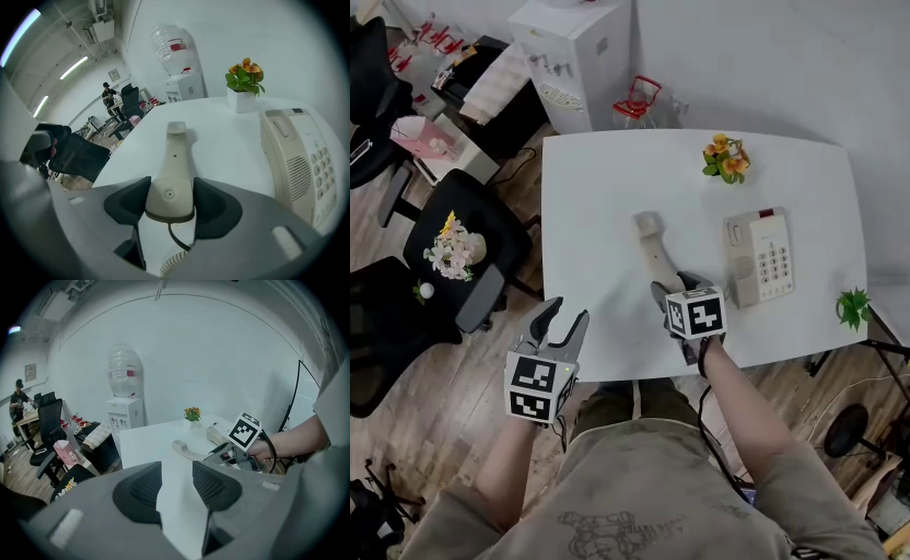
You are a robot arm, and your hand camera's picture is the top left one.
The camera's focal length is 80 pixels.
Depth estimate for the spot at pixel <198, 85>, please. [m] 0.681
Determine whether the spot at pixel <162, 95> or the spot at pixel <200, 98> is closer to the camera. spot at pixel <200, 98>
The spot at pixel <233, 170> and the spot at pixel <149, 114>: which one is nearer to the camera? spot at pixel <233, 170>
